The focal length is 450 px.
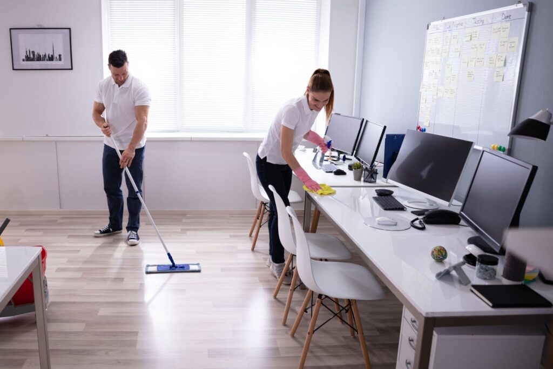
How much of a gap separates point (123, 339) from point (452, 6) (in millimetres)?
2896

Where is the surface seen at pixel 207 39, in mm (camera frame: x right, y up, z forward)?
(-745, 1559, 4824)

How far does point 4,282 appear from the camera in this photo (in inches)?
62.5

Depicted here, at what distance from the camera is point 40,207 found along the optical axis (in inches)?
186

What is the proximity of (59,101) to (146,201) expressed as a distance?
1328 mm

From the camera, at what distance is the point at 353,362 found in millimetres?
2305

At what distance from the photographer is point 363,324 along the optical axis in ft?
8.79

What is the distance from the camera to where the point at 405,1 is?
3680 millimetres

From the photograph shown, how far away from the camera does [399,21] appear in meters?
3.81

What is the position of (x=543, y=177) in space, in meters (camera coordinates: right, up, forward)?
(1.31, 0.03, 2.20)

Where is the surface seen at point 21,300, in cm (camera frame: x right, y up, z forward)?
(-148, -68, 261)

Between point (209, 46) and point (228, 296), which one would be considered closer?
point (228, 296)

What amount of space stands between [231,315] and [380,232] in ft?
3.70

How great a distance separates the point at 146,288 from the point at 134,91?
1.63 metres

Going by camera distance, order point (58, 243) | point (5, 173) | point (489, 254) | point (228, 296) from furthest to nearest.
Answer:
point (5, 173) → point (58, 243) → point (228, 296) → point (489, 254)

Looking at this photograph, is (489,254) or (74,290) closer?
(489,254)

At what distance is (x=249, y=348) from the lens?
241cm

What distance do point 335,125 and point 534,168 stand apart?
2635 millimetres

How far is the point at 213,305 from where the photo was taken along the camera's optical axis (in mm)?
2873

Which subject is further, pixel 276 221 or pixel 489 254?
pixel 276 221

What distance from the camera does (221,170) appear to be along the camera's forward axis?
15.8 ft

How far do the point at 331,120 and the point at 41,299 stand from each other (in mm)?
3024

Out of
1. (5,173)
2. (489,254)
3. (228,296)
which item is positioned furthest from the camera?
(5,173)
